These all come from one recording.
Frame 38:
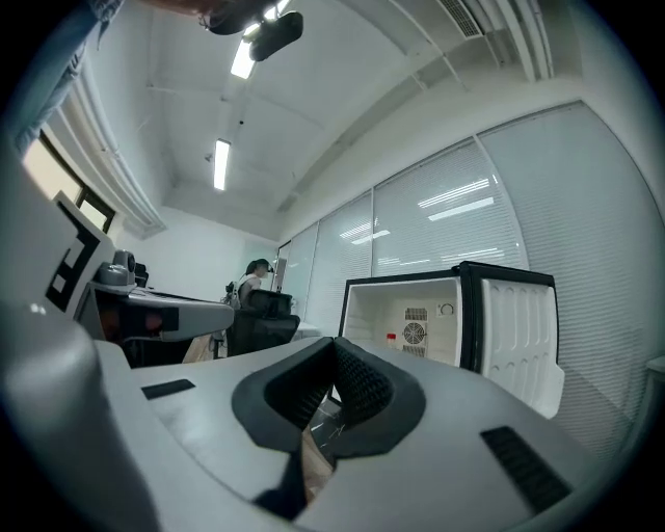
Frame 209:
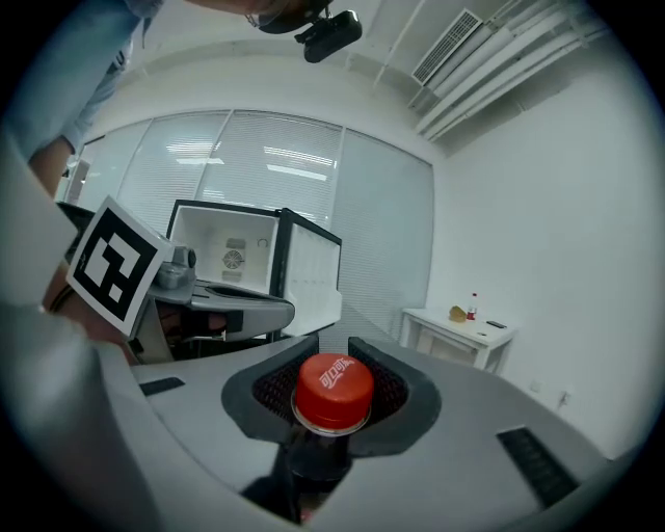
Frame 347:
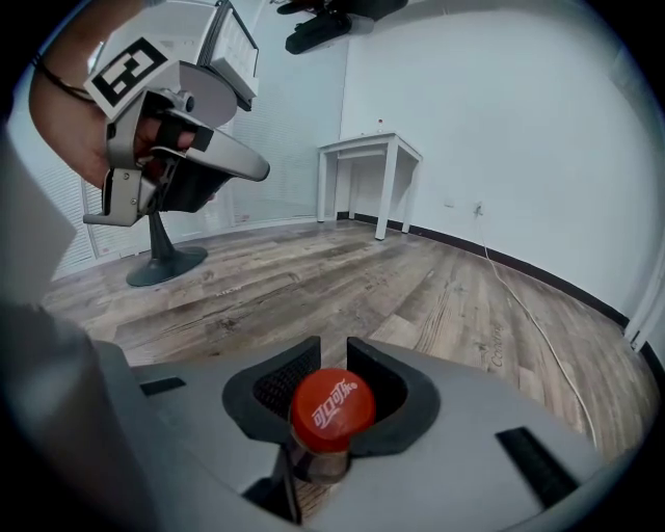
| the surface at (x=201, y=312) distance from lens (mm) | 357 |
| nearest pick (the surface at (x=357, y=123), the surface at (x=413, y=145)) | surface at (x=413, y=145) |
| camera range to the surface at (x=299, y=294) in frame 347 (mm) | 486 |
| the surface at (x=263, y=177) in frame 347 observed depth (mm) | 139 |
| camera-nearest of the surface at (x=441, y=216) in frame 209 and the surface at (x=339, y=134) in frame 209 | surface at (x=339, y=134) in frame 209 |
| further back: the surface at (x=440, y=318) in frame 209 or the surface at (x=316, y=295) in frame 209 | surface at (x=440, y=318) in frame 209 |
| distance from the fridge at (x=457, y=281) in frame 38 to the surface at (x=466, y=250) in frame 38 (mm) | 690 |
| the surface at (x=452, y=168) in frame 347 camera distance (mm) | 1046 |
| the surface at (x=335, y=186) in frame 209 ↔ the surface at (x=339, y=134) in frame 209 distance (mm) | 557 |
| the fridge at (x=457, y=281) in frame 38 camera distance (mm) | 333 |
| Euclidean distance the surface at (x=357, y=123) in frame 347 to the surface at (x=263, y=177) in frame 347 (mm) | 1976 |
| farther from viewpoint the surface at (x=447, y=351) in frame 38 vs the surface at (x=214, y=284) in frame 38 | surface at (x=214, y=284) in frame 38 |
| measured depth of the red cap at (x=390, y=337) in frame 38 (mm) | 491 |
